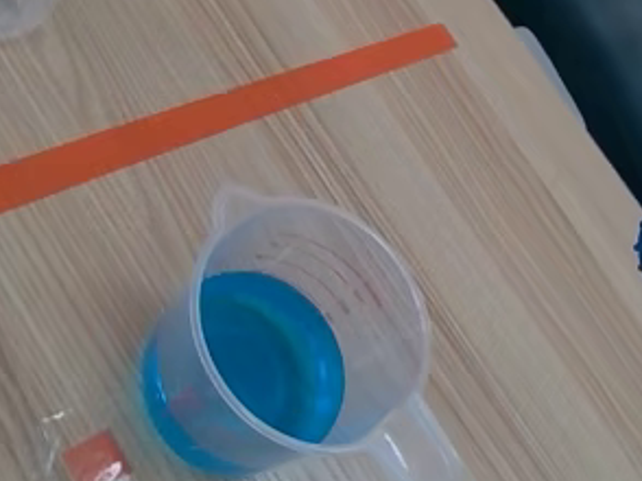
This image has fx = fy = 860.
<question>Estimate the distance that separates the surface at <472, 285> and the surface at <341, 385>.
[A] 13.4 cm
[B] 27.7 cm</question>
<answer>A</answer>
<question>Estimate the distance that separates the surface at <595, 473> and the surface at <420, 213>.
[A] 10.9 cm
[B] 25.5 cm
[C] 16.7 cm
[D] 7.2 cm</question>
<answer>C</answer>
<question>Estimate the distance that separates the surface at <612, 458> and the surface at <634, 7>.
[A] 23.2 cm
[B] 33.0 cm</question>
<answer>B</answer>
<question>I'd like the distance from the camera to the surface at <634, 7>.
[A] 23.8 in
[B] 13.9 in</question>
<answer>A</answer>
